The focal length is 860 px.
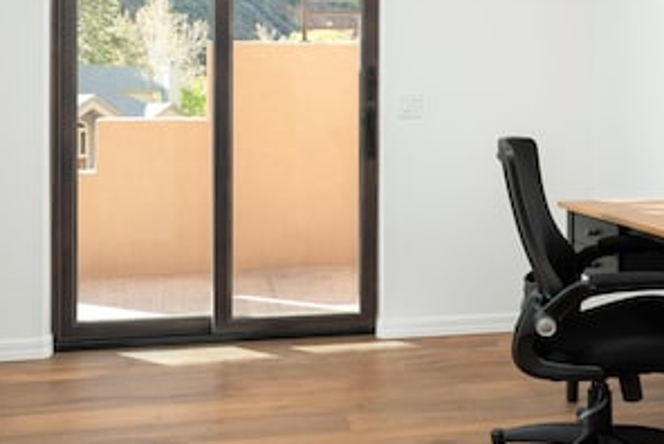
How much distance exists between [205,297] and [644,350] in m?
2.40

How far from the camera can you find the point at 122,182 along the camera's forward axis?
13.2ft

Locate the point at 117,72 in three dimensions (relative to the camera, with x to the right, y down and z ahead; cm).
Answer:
(-96, -68, 397)

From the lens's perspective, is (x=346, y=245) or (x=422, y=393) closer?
(x=422, y=393)

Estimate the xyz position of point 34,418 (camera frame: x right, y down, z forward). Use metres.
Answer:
(-1.02, 0.67, 3.21)

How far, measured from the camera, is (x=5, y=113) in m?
3.80

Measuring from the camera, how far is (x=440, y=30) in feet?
13.0

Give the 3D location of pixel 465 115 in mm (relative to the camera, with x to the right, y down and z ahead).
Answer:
(640, -509, 4041)

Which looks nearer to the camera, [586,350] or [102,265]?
[586,350]

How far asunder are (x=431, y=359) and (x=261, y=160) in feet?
3.96

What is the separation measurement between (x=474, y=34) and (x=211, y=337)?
1.87m

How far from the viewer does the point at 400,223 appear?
4.07 metres

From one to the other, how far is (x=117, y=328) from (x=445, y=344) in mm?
1495

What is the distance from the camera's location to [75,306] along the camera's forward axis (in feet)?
13.4

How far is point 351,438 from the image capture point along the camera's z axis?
290 cm

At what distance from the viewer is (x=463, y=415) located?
3.07 meters

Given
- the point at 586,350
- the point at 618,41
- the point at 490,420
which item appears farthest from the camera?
the point at 618,41

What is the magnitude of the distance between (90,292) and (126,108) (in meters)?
0.85

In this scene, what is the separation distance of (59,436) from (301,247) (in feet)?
4.85

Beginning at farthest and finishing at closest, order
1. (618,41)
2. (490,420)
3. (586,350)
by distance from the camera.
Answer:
(618,41), (490,420), (586,350)

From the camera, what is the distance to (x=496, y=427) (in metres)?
2.96

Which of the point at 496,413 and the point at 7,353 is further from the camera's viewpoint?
the point at 7,353

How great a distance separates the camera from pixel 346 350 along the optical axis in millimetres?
3928
